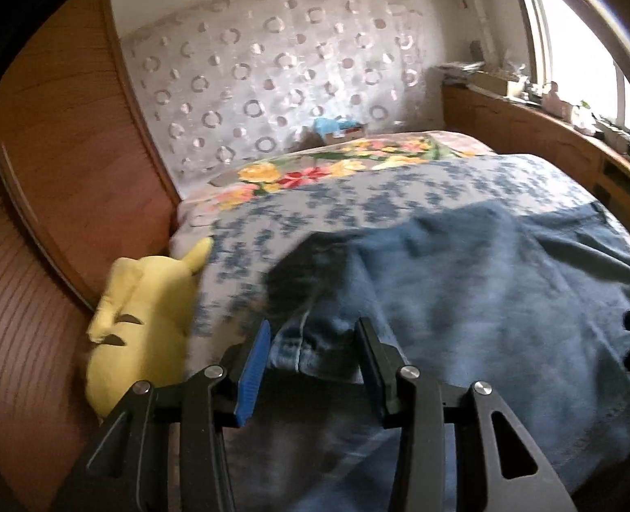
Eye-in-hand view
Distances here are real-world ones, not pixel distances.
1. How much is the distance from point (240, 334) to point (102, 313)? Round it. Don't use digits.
thirty-four centimetres
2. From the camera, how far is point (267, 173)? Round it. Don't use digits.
one hundred twelve centimetres
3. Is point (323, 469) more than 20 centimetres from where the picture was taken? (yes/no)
no
